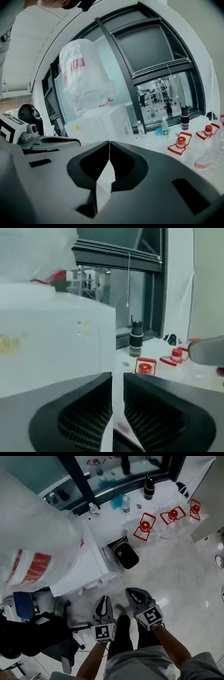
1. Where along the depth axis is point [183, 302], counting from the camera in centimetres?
106.5 cm
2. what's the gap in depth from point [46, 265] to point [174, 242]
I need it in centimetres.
72.8 cm
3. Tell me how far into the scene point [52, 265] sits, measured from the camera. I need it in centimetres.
24.5 cm
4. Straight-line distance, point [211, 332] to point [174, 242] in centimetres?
79.4 cm
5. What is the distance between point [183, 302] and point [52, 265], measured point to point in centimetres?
108.8 cm
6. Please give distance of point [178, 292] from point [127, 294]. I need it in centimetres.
61.3 cm
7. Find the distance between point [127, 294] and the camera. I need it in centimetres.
154.4 cm
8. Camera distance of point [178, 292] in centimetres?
107.9 cm
